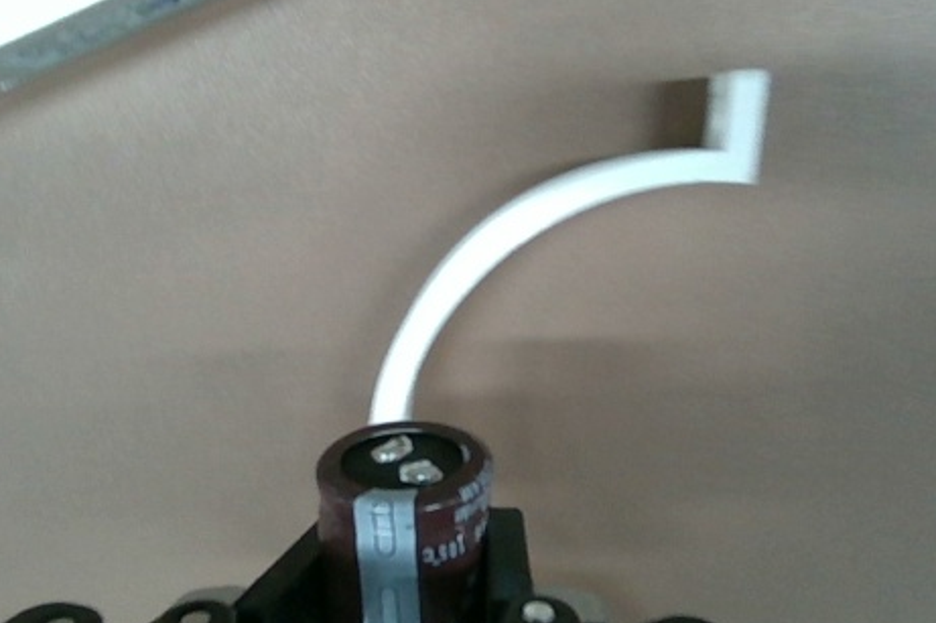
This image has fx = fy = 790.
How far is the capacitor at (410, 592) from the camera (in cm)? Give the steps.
Actual span ≈ 2.6 cm
Endpoints: (327, 592), (478, 592)
Apparent span = 478 − 327 = 151 px
Distance from the camera = focal length × actual span ÷ apparent span = 790 × 2.6 ÷ 151 = 13.6 cm
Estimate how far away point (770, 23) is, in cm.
19.3
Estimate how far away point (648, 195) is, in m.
0.205
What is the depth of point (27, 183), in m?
0.216
